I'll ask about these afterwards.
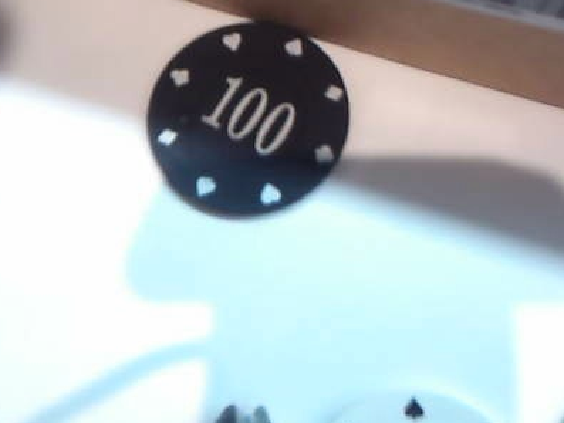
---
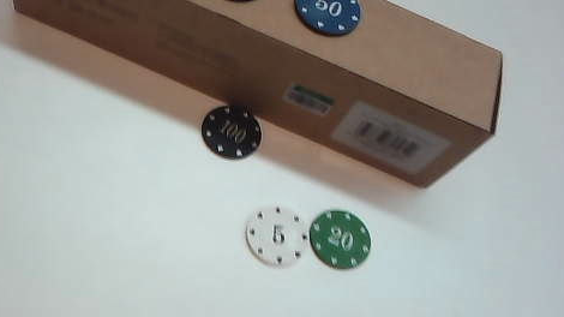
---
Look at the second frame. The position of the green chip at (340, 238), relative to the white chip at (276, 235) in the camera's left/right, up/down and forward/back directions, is 3.9 cm right, 0.2 cm down and 0.7 cm forward.
